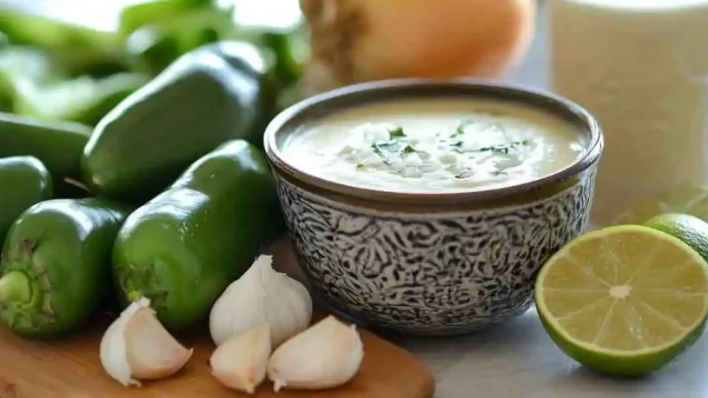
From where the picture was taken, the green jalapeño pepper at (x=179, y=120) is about 0.700 m away.
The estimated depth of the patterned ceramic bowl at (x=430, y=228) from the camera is 0.612 m.
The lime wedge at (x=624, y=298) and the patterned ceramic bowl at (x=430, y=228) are 0.063 m apart.
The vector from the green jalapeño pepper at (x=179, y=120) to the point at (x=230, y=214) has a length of 0.062 m.
